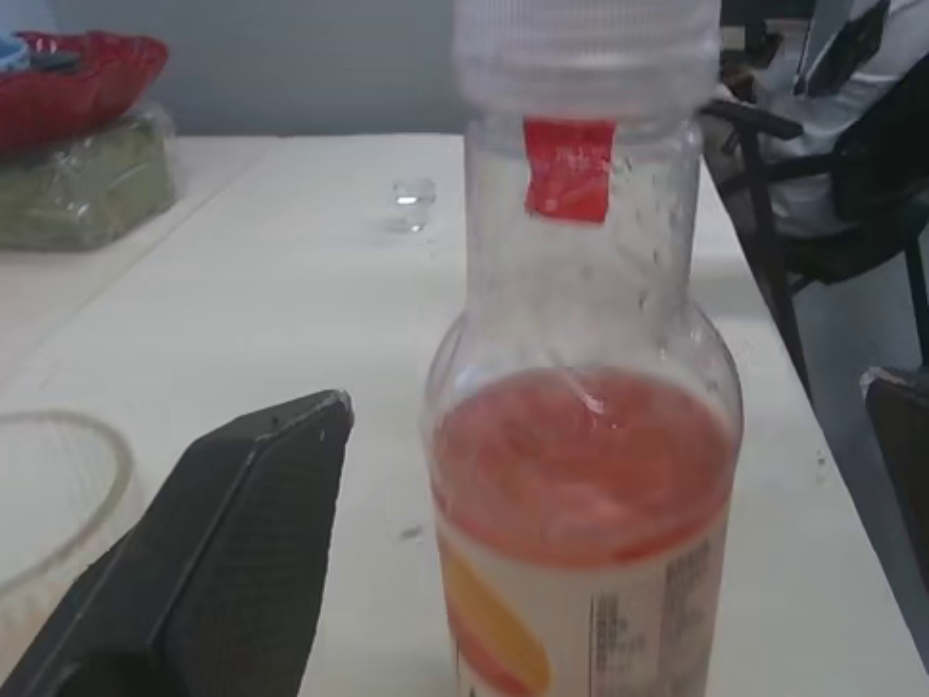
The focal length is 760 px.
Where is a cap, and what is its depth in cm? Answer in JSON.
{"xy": [567, 33], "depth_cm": 9.5}
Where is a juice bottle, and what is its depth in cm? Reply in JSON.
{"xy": [584, 417], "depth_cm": 12.6}
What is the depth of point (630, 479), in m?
0.127
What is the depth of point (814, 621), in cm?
23.7
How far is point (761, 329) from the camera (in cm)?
38.7
